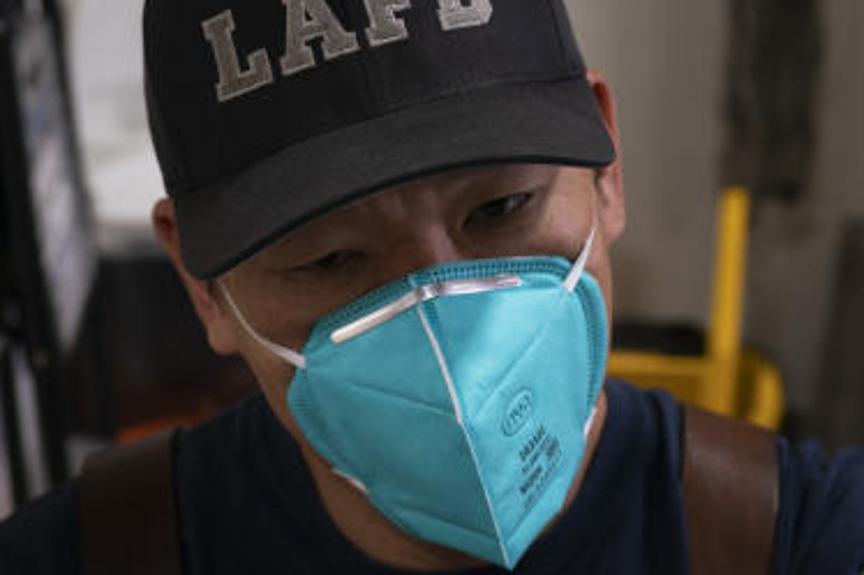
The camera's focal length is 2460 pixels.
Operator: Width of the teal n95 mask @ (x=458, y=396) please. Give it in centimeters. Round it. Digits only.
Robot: 13
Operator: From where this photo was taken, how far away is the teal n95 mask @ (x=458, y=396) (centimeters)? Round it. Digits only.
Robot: 99
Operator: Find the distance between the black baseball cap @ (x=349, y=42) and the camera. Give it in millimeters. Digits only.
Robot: 984
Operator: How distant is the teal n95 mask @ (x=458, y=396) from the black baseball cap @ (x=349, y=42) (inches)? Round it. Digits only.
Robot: 6
